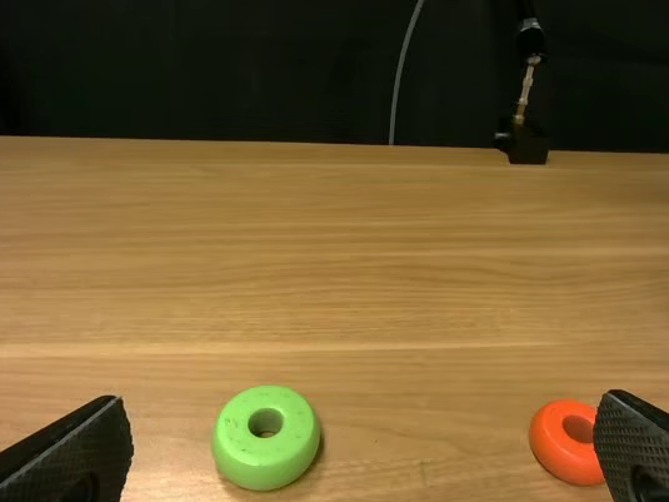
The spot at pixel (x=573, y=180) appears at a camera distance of fifty-five centimetres.
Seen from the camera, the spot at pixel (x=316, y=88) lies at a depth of sixty-seven centimetres.
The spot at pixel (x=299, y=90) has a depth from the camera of sixty-seven centimetres.
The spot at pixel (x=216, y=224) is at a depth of forty-three centimetres.
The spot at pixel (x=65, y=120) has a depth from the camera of sixty-eight centimetres.
